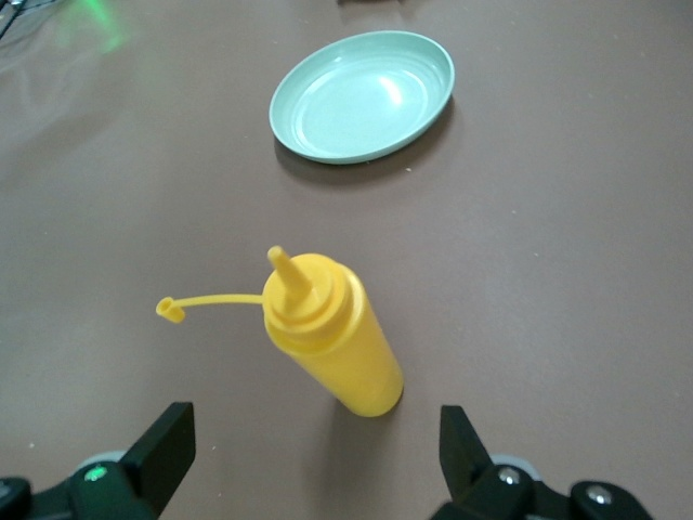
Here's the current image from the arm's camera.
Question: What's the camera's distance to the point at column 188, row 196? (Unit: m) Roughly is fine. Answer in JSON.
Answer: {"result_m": 0.46}

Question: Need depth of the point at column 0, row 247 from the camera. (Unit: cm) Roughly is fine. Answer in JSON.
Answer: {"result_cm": 50}

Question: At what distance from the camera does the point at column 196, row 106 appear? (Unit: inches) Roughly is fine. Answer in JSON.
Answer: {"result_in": 22}

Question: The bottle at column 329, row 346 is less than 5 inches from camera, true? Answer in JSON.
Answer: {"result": false}

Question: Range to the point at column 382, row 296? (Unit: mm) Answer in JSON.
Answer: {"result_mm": 336}

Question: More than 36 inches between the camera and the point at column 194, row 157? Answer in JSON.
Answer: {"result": false}

